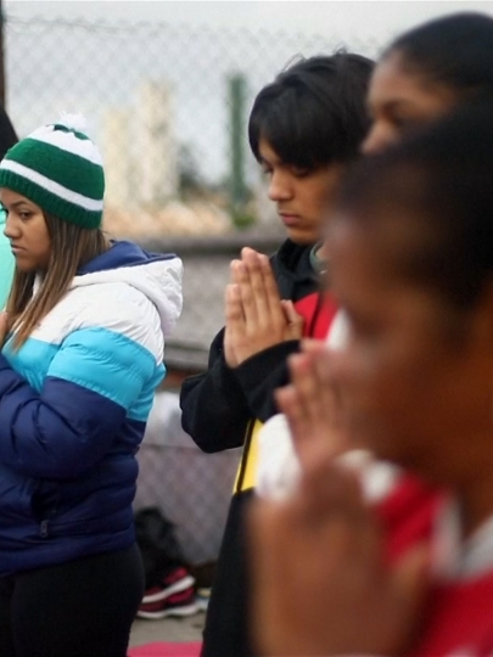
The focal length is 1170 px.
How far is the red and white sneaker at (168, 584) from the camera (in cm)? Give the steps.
Edges: (141, 601), (193, 575)
True size across the line of sight ≈ 23.7 cm
Size in the image = √((193 - 141)² + (601 - 575)²) = 58 px
Distance = focal length · true size / size in the image = 1170 · 23.7 / 58 = 478.1 cm
